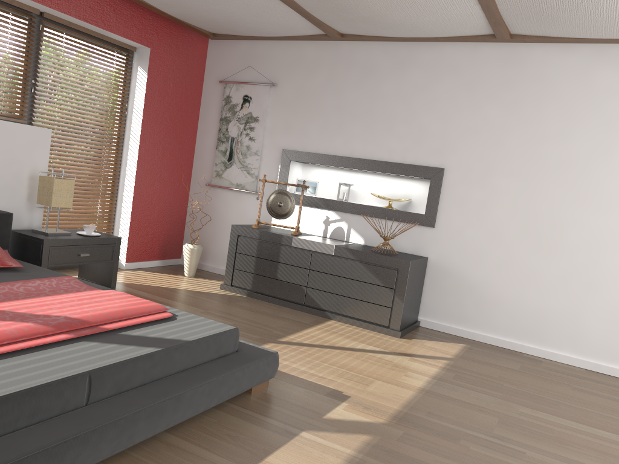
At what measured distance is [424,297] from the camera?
4.63m

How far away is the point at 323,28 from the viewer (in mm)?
4451

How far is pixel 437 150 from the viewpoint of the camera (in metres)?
4.56

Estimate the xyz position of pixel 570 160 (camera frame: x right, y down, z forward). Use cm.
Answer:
(200, -55, 409)

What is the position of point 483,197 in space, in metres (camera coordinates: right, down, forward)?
(1.42, -0.28, 4.40)

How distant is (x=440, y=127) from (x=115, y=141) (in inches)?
117

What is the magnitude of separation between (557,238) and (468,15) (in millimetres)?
1805

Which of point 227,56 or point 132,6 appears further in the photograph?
point 227,56

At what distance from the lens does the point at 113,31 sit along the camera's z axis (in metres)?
4.60

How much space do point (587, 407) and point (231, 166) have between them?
150 inches

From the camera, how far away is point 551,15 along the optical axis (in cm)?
335

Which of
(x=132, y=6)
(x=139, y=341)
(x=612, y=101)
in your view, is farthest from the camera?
(x=132, y=6)

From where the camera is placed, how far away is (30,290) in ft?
8.89

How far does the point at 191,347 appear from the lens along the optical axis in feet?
7.83

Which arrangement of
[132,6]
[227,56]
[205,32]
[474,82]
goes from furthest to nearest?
[227,56], [205,32], [132,6], [474,82]

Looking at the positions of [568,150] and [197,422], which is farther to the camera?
[568,150]

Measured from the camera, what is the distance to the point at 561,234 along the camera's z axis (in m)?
4.13

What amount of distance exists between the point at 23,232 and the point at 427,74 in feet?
11.3

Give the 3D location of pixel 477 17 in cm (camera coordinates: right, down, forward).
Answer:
(115, -147, 367)

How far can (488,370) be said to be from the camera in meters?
3.65

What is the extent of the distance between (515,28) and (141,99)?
3.29 m

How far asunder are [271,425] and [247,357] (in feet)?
1.25

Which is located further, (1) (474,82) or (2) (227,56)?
(2) (227,56)
